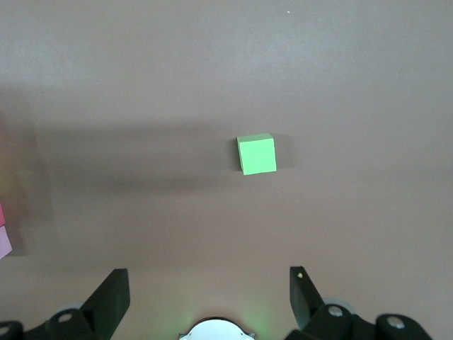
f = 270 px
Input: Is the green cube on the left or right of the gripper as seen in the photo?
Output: Confirmed: right.
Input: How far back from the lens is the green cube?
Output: Estimated at 475 mm.
